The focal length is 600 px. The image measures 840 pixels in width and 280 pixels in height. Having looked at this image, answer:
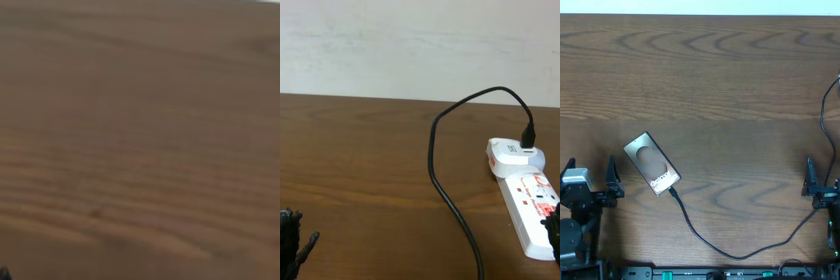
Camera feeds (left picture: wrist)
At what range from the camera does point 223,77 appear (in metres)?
0.479

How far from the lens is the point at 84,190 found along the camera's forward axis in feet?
1.225

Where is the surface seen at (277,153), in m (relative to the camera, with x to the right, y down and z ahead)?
(0.092, 0.009, 0.396)

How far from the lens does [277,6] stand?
1.924 ft

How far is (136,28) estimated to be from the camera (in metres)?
0.546

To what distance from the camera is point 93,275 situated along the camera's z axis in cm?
32.1

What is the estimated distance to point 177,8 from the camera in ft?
1.902

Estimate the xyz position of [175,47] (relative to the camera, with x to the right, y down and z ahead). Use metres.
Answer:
(0.031, -0.079, 0.516)

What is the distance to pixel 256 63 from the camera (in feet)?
1.625

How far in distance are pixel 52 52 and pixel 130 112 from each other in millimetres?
109

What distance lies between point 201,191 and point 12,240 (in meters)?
0.108

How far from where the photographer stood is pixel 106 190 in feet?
1.223

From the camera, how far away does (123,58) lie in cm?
50.1

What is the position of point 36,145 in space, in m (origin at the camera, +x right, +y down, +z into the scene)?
(-0.064, 0.003, 0.410)
